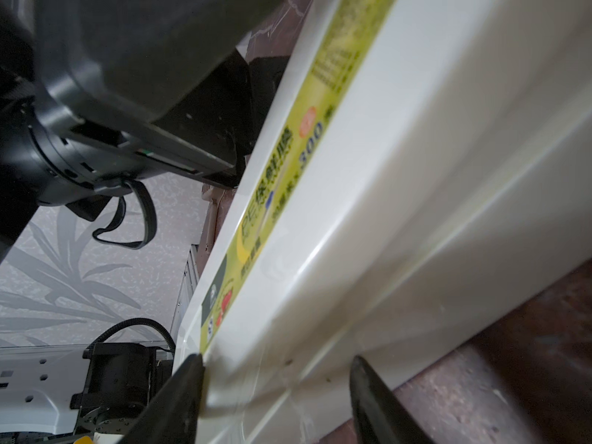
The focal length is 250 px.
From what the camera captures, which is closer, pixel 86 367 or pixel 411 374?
pixel 411 374

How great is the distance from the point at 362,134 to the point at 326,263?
1.11 inches

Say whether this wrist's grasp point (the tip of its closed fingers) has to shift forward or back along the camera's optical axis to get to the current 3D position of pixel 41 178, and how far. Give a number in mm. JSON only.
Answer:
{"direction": "forward", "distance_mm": 23}

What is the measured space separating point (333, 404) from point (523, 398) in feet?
0.227

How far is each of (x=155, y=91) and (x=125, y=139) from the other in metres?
0.027

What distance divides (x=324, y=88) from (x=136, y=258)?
2.073 ft

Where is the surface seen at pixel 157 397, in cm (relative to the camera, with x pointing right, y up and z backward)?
(-4.0, -4.7, -6.8)

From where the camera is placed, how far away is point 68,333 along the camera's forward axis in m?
0.541

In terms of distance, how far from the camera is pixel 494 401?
101mm

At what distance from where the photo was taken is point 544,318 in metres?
0.094

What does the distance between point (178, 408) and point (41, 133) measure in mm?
127

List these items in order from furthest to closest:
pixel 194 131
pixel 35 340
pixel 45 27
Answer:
pixel 35 340, pixel 194 131, pixel 45 27

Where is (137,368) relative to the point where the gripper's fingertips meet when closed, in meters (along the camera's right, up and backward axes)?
(-0.189, -0.118, -0.196)

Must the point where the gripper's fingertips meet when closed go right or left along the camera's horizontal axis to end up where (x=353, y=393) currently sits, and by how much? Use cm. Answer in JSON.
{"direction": "right", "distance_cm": 2.8}

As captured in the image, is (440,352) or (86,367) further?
(86,367)

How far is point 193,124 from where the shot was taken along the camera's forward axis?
0.090m

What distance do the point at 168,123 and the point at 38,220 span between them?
1.903 ft

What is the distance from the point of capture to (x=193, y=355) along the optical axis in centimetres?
9.0

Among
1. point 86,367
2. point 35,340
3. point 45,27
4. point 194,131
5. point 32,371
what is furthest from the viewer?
point 35,340

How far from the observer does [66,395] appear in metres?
0.237

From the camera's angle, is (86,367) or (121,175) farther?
(86,367)

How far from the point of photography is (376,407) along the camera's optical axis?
0.072 m

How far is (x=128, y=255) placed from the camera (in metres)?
0.542

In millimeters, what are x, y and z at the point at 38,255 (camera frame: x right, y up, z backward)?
(-524, -63, -458)

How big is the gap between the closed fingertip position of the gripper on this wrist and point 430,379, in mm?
75

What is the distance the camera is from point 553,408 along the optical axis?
0.089m

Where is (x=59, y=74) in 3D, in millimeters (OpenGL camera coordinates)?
(-53, 31, -51)
